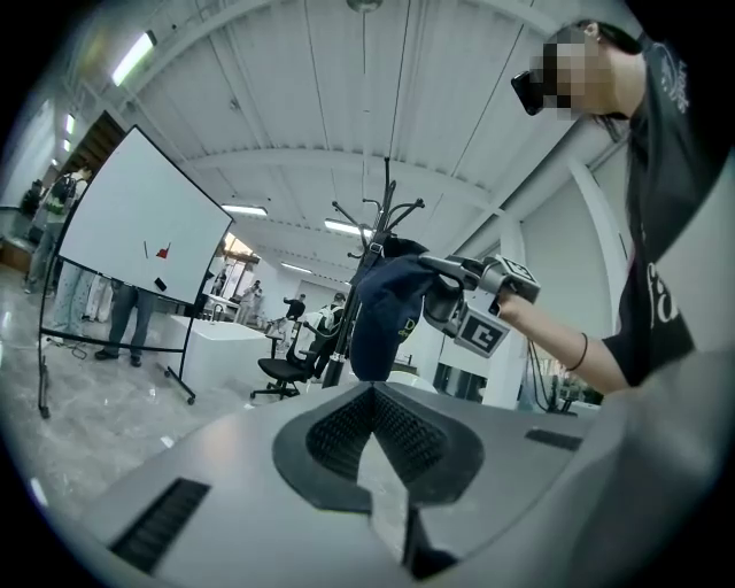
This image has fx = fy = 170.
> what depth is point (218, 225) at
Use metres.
Looks like 1.234 m.
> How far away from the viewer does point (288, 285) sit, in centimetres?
That's 472.8 cm.
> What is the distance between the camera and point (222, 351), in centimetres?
Depth: 151.4 cm.
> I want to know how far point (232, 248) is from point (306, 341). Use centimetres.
Close to 478.1 cm.
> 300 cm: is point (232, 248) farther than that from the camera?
yes
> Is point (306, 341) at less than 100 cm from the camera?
no
